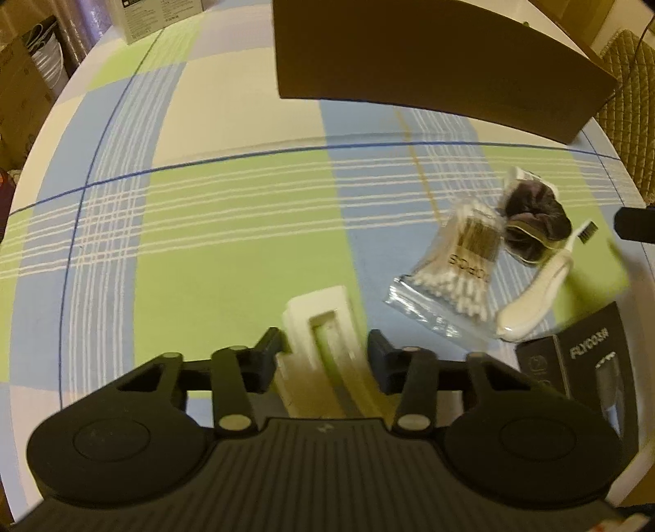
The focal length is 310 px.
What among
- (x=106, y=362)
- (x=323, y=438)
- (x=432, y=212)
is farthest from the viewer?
(x=432, y=212)

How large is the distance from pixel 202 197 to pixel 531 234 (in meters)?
0.23

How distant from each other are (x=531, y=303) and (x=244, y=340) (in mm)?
187

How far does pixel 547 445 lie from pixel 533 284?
0.17 meters

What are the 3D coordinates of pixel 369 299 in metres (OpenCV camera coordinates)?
(0.024, 0.022, 0.185)

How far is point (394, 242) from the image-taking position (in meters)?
0.20

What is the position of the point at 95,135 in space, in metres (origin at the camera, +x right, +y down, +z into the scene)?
(-0.238, -0.131, 0.222)

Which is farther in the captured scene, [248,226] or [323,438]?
[248,226]

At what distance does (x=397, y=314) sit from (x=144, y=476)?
16.2 cm

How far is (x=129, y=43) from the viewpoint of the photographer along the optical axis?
11.26 inches

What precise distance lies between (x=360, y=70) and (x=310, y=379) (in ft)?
0.76

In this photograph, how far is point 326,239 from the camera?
198 millimetres

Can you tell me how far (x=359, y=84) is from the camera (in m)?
0.23

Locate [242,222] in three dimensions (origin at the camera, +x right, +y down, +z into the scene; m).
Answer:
(-0.058, -0.028, 0.198)

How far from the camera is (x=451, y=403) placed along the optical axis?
15.6 centimetres

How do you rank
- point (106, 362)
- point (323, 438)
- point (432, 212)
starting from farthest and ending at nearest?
point (432, 212), point (106, 362), point (323, 438)

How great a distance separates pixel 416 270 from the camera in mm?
188

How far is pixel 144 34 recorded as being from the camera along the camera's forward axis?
29.3 cm

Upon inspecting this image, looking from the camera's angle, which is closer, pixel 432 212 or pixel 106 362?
pixel 106 362

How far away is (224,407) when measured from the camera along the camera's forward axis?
65 millimetres

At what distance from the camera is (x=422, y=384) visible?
0.08 m

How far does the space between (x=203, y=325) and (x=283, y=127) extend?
16.7cm
